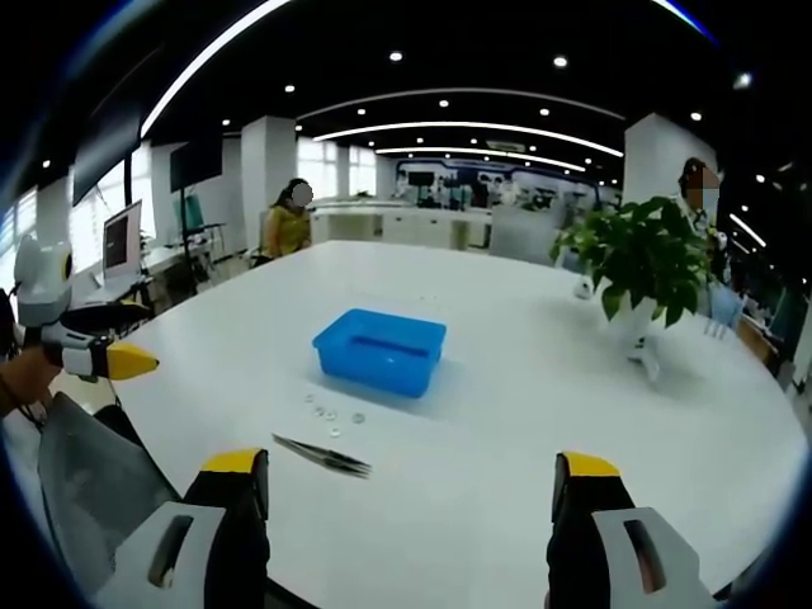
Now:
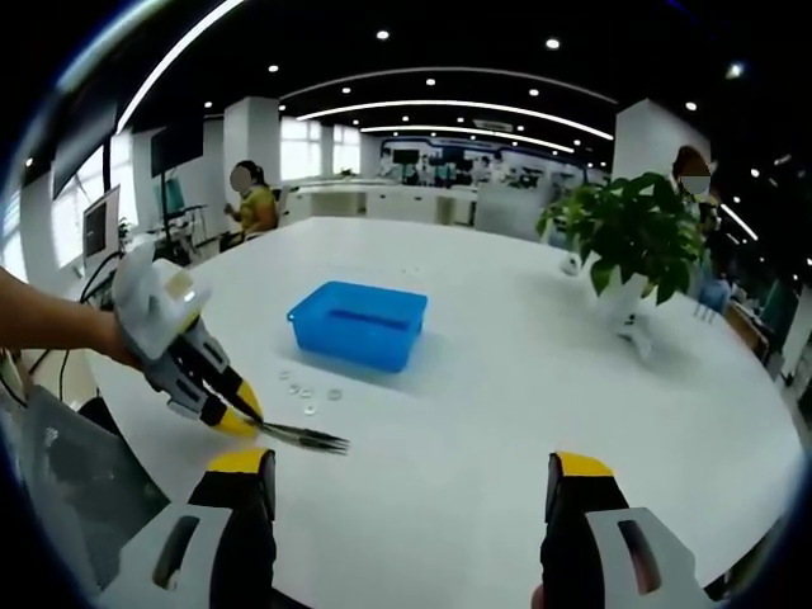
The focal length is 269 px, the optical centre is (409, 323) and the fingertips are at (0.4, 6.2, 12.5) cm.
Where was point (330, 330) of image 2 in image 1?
[353, 356]
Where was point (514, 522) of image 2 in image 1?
[519, 539]
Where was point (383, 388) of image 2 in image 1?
[404, 413]
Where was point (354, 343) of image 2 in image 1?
[377, 370]
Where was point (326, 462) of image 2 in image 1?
[348, 483]
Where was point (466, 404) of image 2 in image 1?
[482, 427]
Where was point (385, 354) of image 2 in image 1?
[405, 380]
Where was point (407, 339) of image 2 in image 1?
[427, 366]
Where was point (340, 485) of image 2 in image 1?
[360, 504]
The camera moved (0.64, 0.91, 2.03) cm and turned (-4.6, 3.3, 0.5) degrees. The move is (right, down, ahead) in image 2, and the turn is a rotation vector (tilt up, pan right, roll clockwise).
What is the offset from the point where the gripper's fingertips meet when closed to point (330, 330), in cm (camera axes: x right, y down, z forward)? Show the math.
In image 1: (353, 356)
Lens distortion: small
Corrected for the turn = (353, 356) rotated by (4.6, -3.3, -0.5) degrees = (337, 335)
Parallax in x = 337 - 330 = 7 px, too small to triangulate
Estimated depth ~ 31.8 cm
Right of the camera ~ -9.6 cm
Down from the camera ~ 0.9 cm
Offset = (right, down, depth) - fingertips = (-9.6, 0.9, 31.8) - (0.4, 6.2, 12.5) = (-10.0, -5.3, 19.3) cm
Between the fingers? no
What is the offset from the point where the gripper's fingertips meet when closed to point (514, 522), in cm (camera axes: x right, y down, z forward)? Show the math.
In image 1: (519, 539)
Lens distortion: too large to triangulate
Estimated depth ~ 16.9 cm
Right of the camera ~ 8.9 cm
Down from the camera ~ 16.9 cm
Offset = (right, down, depth) - fingertips = (8.9, 16.9, 16.9) - (0.4, 6.2, 12.5) = (8.5, 10.7, 4.4) cm
Between the fingers? no
